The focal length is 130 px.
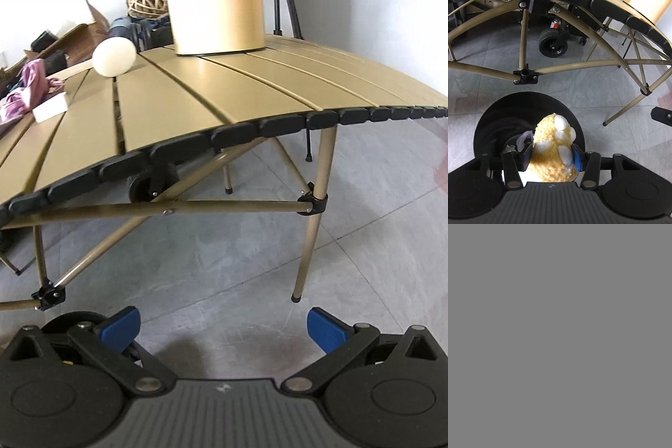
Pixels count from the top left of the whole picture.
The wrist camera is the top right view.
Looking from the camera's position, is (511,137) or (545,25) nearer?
(511,137)

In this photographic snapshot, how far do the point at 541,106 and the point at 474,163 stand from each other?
25.0 cm

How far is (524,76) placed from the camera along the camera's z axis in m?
0.229

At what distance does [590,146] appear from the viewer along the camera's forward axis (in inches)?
22.25

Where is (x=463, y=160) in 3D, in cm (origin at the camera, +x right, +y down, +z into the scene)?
(-37.3, 18.9, 37.0)

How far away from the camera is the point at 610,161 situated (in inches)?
3.65

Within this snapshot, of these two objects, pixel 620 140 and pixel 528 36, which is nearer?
pixel 620 140

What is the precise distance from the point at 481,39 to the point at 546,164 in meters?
0.936

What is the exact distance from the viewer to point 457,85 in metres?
0.486

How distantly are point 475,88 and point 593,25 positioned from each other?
2.737 ft

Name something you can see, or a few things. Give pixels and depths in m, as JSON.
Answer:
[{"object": "grey tiled floor", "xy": [467, 86], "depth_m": 0.501}, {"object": "black bin", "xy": [491, 124], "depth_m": 0.260}, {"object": "yellow plush toy", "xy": [553, 151], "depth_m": 0.118}]

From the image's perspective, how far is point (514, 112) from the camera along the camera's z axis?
318 millimetres

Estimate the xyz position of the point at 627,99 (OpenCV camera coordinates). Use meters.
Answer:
(0.463, -0.089, 0.797)

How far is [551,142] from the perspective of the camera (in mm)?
126

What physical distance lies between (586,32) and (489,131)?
278 mm

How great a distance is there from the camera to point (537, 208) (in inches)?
1.65

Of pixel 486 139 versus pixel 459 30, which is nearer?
pixel 459 30

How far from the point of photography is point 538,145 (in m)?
0.128
